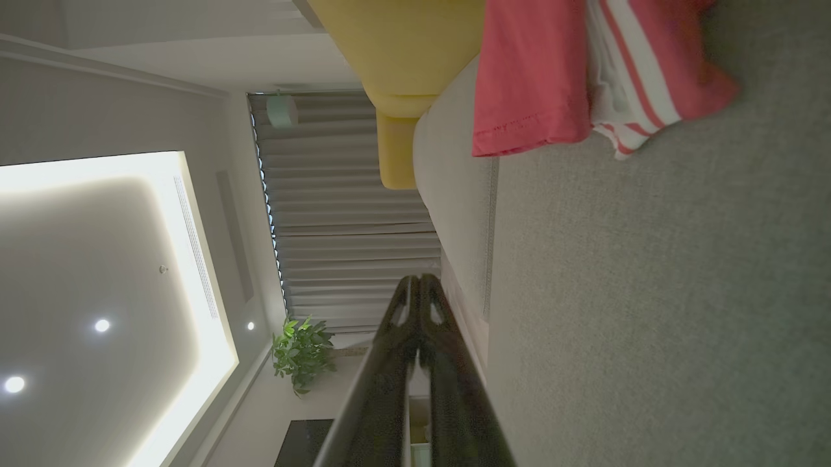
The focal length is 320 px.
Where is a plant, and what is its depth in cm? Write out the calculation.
Location: (301, 346)
Opposite edges: (273, 360), (329, 352)
Size in pixels = √((329 - 273)² + (360 - 352)²) = 57 px
True size ≈ 57.9 cm
Depth = focal length · true size / size in pixels = 320 · 57.9 / 57 = 325.1 cm
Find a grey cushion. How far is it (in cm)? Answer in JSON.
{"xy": [659, 355], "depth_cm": 14.0}
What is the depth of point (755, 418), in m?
0.102
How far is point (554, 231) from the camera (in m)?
0.227
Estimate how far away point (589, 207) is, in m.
0.185
